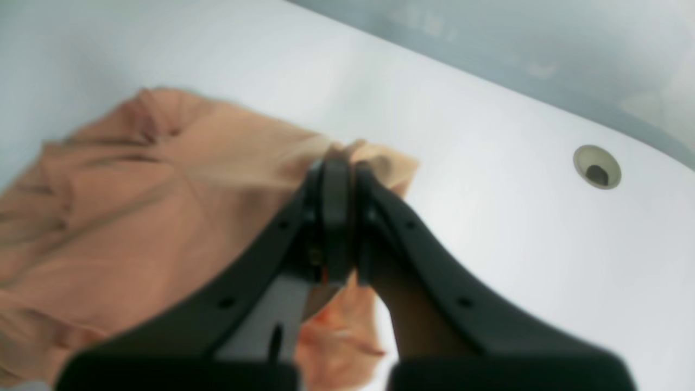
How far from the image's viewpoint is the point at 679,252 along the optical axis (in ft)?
1.168

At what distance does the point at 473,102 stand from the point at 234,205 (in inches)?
12.88

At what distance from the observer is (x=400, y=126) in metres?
0.370

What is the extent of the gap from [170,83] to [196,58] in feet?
0.151

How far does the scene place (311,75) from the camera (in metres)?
0.379

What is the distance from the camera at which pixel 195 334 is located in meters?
0.051

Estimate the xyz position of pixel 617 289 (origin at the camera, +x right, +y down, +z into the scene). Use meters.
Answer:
(0.301, 0.105, 0.330)

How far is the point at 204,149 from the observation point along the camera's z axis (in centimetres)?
29.9

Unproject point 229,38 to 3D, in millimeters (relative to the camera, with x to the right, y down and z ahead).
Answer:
(-153, -202, 381)

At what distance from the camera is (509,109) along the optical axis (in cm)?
40.1

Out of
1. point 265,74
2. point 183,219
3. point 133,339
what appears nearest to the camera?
point 133,339

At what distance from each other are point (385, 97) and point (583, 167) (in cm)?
27.2

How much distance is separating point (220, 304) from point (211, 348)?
0.012 metres

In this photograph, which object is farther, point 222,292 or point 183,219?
point 183,219

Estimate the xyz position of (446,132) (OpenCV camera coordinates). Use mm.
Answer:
(124, -80, 375)

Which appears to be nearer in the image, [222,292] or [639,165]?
[222,292]

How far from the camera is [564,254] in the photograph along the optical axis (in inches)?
13.26

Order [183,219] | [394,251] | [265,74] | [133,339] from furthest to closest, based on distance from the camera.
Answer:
[265,74] > [183,219] > [394,251] > [133,339]

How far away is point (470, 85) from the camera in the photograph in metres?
0.407

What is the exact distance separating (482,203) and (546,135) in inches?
5.78

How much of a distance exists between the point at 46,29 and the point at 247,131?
29.6 centimetres

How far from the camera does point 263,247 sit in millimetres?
76

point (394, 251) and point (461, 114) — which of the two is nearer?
point (394, 251)
